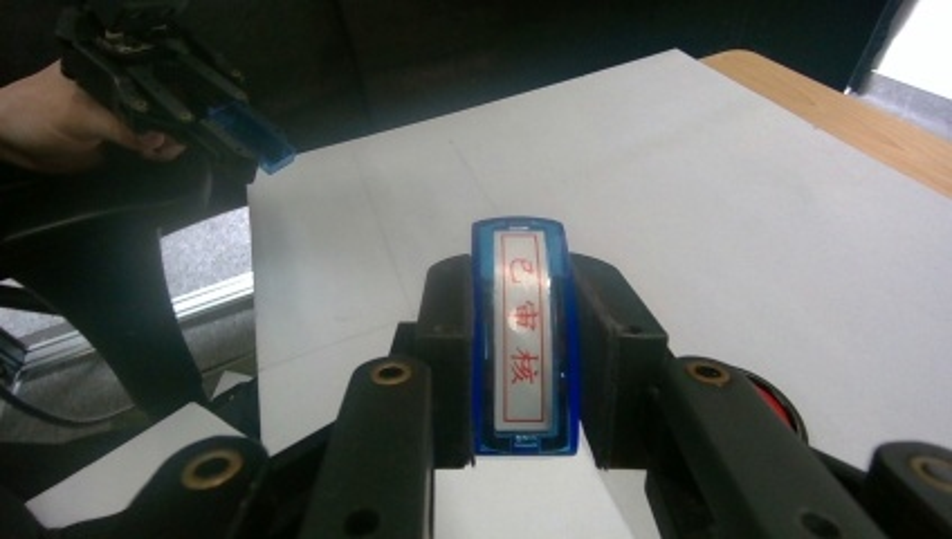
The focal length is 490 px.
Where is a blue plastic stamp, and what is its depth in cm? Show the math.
Location: (526, 326)
Edge pixels: (524, 218), (527, 452)
Size in pixels = sqrt((527 - 524)**2 + (452 - 218)**2) = 234 px
Real size ~ 4.7 cm
Depth = focal length * real size / size in pixels = 490 * 4.7 / 234 = 9.8 cm
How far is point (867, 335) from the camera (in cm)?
28.4
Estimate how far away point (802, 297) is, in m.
0.31
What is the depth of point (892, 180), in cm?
37.1
